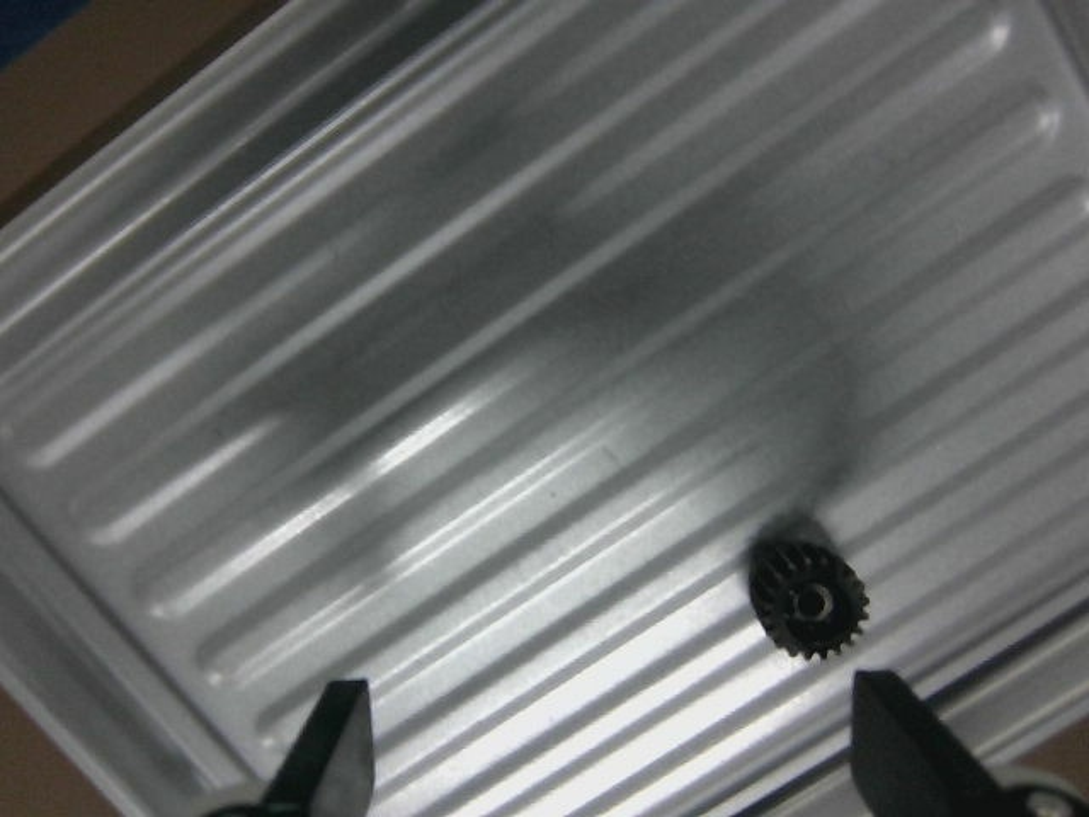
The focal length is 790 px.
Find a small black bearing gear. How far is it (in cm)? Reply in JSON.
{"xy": [810, 603], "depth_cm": 15.7}
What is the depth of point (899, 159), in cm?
14.9
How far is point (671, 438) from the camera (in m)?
0.158
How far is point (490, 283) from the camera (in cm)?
15.1
